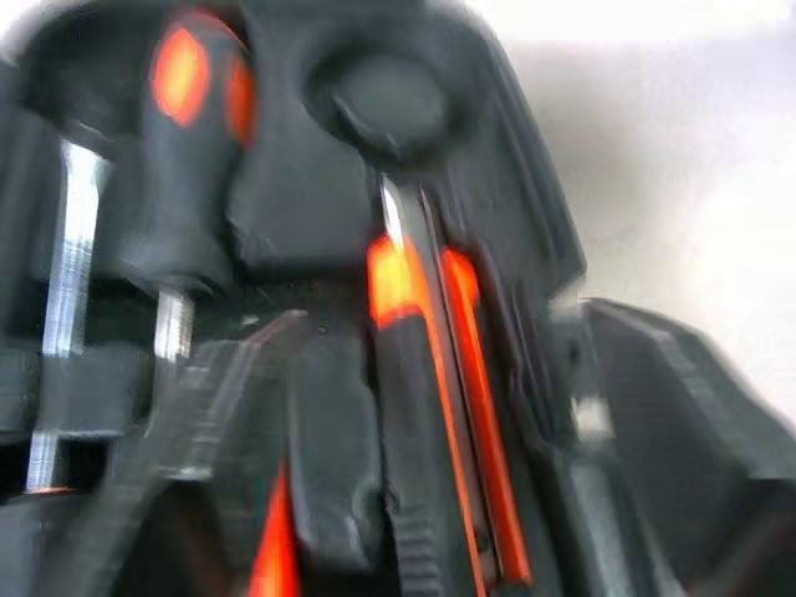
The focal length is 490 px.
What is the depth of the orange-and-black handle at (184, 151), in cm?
13.3
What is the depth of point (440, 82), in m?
0.15
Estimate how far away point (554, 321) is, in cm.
11.7
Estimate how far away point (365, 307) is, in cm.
12.3
